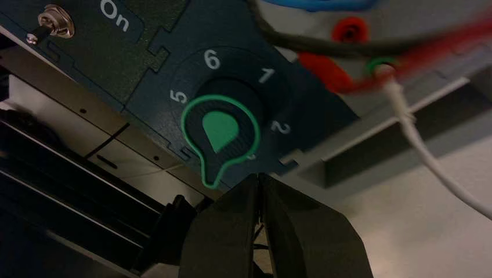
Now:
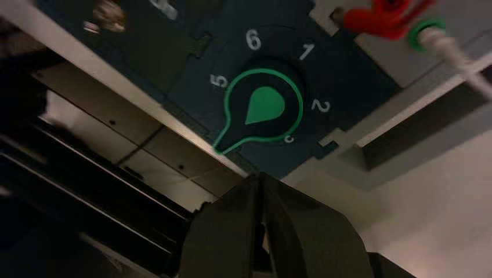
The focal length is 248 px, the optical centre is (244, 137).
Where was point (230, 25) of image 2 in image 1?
[186, 42]
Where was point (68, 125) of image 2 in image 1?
[33, 111]
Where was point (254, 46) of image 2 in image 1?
[213, 66]
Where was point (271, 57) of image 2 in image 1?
[230, 77]
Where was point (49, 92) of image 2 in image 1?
[11, 77]
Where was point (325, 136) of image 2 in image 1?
[285, 155]
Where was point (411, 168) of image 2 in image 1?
[366, 188]
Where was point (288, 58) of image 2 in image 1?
[247, 79]
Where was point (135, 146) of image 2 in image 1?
[108, 136]
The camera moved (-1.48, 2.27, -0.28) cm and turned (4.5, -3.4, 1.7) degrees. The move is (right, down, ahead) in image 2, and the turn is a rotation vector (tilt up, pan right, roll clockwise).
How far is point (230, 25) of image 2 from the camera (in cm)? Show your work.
In image 1: (186, 42)
Lens distortion: small
Without the rotation = (186, 42) rotated by (-4.5, 3.4, -1.7) degrees = (200, 66)
Shift in y = 66 - 25 = 41 px
Pixels from centre = 66 - 137 = -71 px
Depth = (focal length · move down - pixels from centre · move ahead) / shift = (248 · 2.27 - (-71) · (-0.28)) / 41 = (562.96 - 19.88) / 41 = 543.08 / 41 = 13.2 cm
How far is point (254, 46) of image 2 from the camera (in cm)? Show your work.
In image 1: (213, 66)
Lens distortion: small
Without the rotation = (213, 66) rotated by (-4.5, 3.4, -1.7) degrees = (227, 88)
Shift in y = 88 - 46 = 42 px
Pixels from centre = 88 - 137 = -49 px
Depth = (focal length · move down - pixels from centre · move ahead) / shift = (248 · 2.27 - (-49) · (-0.28)) / 42 = (562.96 - 13.72) / 42 = 549.24 / 42 = 13.1 cm
